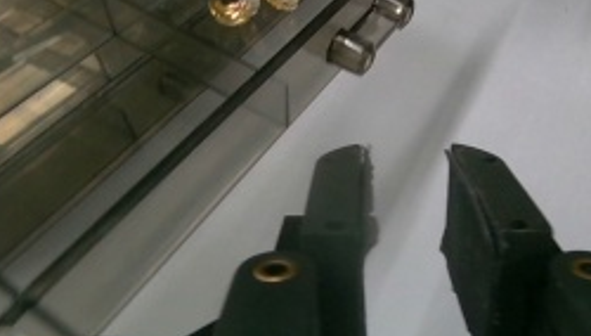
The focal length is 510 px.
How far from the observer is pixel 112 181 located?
8.55 inches

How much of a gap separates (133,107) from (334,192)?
160 mm

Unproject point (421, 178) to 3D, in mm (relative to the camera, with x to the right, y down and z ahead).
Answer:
(53, 4, 211)

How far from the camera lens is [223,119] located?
0.11 meters

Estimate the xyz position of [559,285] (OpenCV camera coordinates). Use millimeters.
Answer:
(34, 15, 64)

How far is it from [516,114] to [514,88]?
0.056 ft

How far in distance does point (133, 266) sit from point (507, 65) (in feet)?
0.70

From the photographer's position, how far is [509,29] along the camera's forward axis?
10.45 inches

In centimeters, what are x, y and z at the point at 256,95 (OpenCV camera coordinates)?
(-0.9, -1.7, 12.1)

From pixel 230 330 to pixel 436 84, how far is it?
0.20 m

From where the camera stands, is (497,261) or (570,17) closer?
(497,261)

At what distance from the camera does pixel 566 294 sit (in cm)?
6.2

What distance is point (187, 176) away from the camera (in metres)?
0.11

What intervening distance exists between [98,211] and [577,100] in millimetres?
220

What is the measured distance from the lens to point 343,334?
79mm

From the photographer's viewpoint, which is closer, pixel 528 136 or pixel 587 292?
pixel 587 292

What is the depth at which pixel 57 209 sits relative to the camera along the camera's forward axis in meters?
0.20

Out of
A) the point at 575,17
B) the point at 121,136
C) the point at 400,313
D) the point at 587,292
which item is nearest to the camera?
the point at 587,292

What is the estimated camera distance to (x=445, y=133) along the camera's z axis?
0.23 metres

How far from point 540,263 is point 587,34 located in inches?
9.58

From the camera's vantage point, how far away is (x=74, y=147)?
21.5 centimetres

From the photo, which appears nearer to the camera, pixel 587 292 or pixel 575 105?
pixel 587 292

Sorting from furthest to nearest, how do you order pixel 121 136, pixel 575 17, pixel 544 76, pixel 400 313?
1. pixel 575 17
2. pixel 544 76
3. pixel 121 136
4. pixel 400 313
